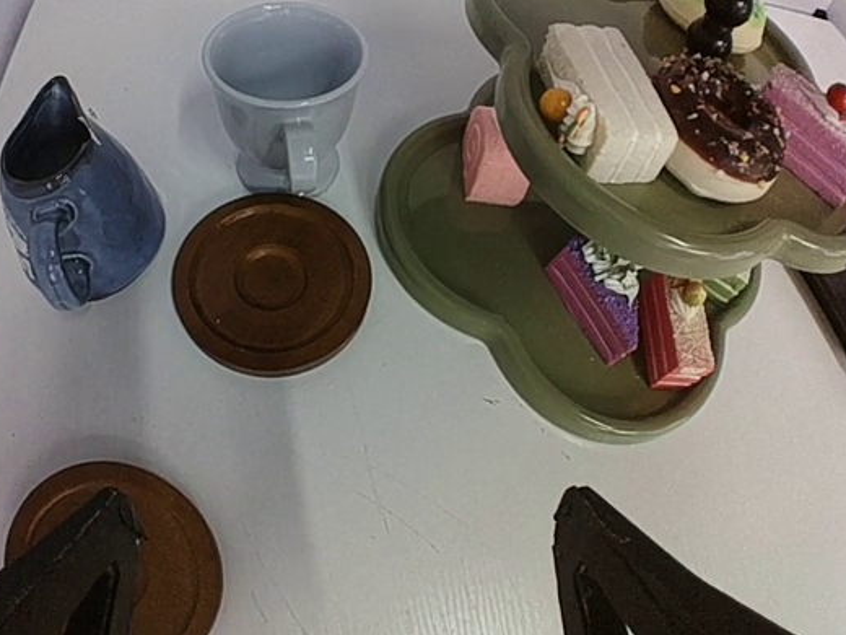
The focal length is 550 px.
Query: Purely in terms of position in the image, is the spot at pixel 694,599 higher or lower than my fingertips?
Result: The spot at pixel 694,599 is lower in the image.
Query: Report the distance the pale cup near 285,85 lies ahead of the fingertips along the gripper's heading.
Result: About 27.2 centimetres.
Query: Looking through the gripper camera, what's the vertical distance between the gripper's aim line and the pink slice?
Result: Estimate: 4.9 centimetres up.
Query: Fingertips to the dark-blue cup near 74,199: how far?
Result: 21.2 centimetres, roughly.
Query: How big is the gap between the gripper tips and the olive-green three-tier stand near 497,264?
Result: Looks like 24.9 centimetres.
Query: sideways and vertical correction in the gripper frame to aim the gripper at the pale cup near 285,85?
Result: To line the gripper up with the pale cup near 285,85 in its own frame, it should move 4.0 centimetres left and 3.2 centimetres up.
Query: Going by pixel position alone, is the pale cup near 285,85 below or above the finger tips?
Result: In the image, the pale cup near 285,85 is above the finger tips.
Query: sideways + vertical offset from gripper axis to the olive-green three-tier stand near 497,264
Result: Move the gripper 8.7 centimetres right and 6.5 centimetres down.
